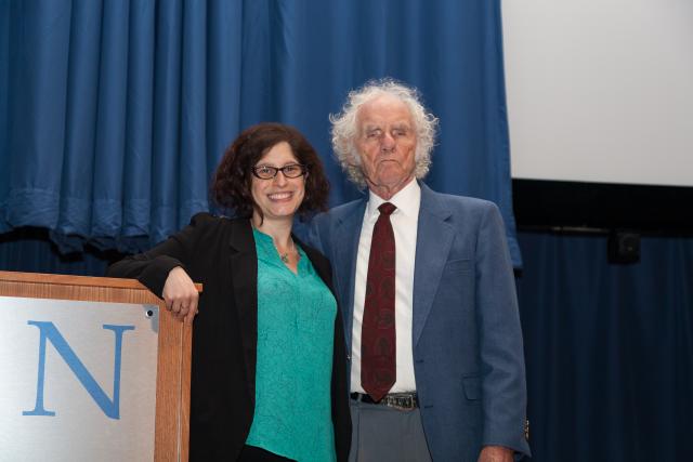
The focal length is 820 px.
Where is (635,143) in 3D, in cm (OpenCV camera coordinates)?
(115, -35, 327)

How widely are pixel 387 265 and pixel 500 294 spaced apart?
0.97ft

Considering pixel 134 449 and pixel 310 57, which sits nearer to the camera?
pixel 134 449

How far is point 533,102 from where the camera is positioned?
128 inches

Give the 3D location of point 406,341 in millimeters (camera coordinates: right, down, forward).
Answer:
(150, 276, 2039)

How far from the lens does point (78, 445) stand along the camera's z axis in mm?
1512

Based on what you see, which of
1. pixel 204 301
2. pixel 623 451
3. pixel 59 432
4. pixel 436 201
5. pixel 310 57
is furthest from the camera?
pixel 623 451

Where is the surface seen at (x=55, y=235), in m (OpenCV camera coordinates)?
(-0.93, 0.01, 2.62)

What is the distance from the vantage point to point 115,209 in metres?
2.67

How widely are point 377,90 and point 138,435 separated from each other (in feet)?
4.20

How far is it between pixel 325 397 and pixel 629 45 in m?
2.19

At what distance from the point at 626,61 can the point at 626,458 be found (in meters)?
1.74

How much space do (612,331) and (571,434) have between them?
494 millimetres

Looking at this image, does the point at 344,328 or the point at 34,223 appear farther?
the point at 34,223

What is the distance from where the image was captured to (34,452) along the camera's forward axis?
4.86 feet

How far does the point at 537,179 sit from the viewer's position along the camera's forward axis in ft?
10.5

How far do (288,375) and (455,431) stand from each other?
1.58 ft

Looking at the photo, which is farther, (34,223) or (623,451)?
(623,451)

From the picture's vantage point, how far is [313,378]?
5.94ft

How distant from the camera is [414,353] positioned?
201 centimetres

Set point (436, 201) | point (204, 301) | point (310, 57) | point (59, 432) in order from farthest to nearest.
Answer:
point (310, 57) → point (436, 201) → point (204, 301) → point (59, 432)

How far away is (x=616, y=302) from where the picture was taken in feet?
12.1

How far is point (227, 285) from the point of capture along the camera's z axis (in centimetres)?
180
